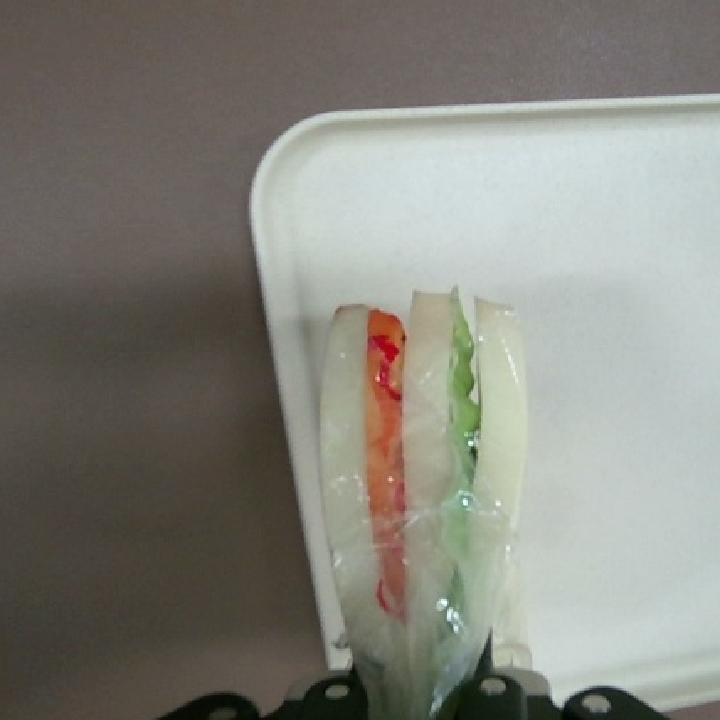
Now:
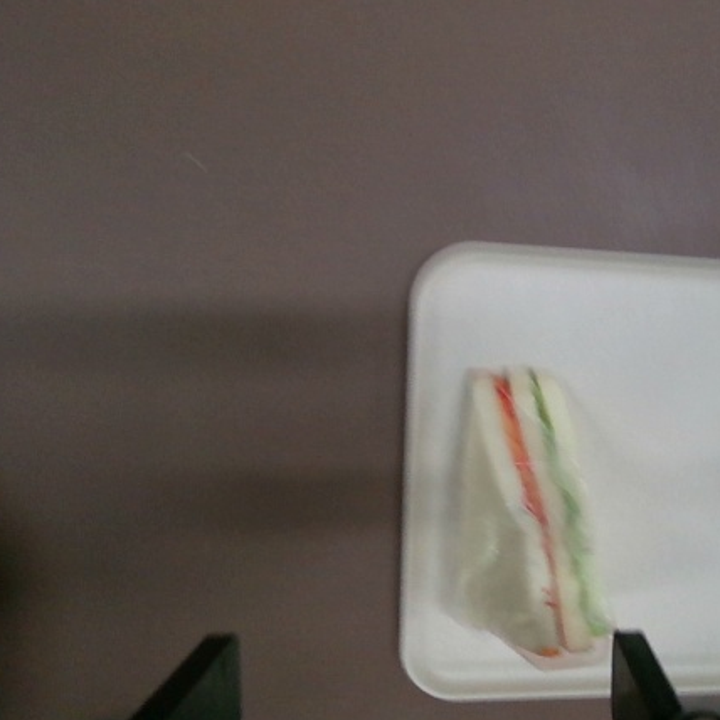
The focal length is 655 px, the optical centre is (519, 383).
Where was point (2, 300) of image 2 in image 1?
out of view
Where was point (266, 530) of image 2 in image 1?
[121, 574]
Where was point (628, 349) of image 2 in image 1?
[594, 247]
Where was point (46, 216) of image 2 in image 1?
out of view
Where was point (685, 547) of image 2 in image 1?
[707, 510]
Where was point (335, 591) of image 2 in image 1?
[238, 639]
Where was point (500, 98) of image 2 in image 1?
out of view
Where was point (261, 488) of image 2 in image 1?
[100, 519]
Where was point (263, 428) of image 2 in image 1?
[81, 434]
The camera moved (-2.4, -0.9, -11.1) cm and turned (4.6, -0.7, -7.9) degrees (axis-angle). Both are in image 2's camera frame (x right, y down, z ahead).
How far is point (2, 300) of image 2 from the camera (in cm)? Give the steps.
Match in image 1: out of view, so can't triangulate
Estimated depth ~ 32.5 cm
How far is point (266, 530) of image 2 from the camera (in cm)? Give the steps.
Match in image 1: (121, 574)
Lens distortion: small
With the camera's turn undone = (121, 574) rotated by (-4.6, 0.7, 7.9) degrees = (96, 573)
Shift in x = 96 - 266 = -170 px
Pixels from centre = 96 - 519 = -423 px
Depth = (focal length * move right - pixels from centre * move ahead) / shift = (655 * (-2.4) - (-423) * (-11.1)) / (-170) = (-1572 - 4695.3) / (-170) = -6267.3 / (-170) = 36.9 cm
